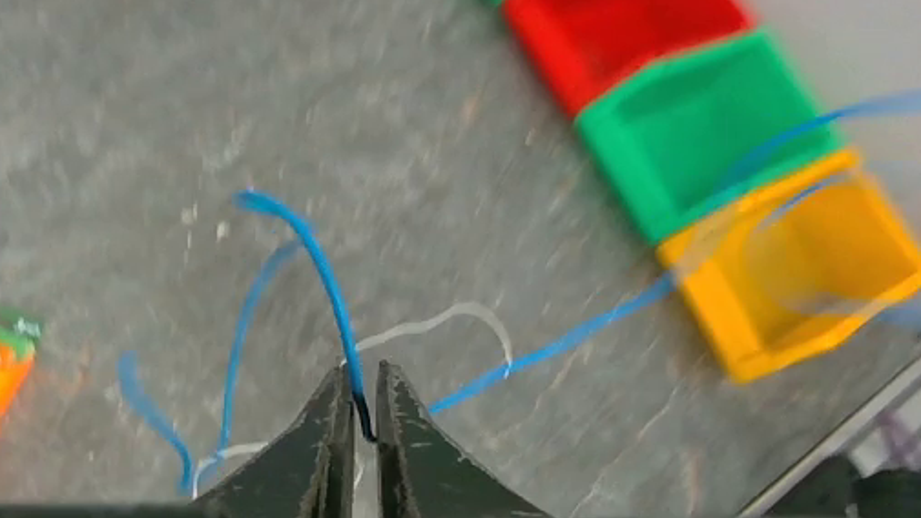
(1) Does the yellow bin located at <794, 265> have a width larger than 30 centimetres?
Solution: no
(2) distance camera the yellow bin located at <794, 265>
Solution: 61 centimetres
